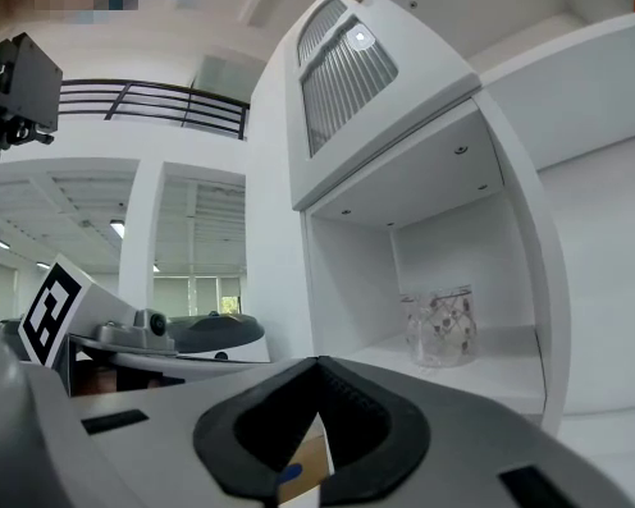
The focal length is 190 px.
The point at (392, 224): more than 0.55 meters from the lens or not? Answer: No
